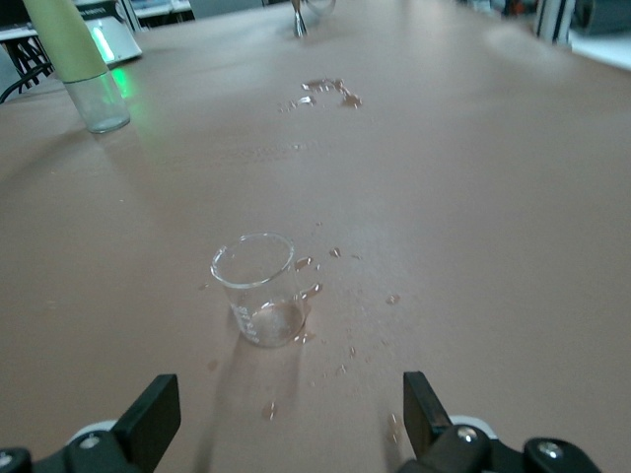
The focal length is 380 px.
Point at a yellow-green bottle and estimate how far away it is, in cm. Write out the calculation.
Location: (74, 53)
Edge pixels: (56, 72), (98, 50)
Size in pixels = √((98 − 56)² + (72 − 50)²) = 47 px
True size ≈ 7.0 cm
Distance = focal length × true size ÷ size in pixels = 380 × 7.0 ÷ 47 = 56.6 cm
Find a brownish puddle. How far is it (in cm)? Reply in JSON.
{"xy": [352, 101], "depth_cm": 58.5}
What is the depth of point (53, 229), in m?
0.41
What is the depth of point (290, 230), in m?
0.35
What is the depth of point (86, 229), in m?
0.40
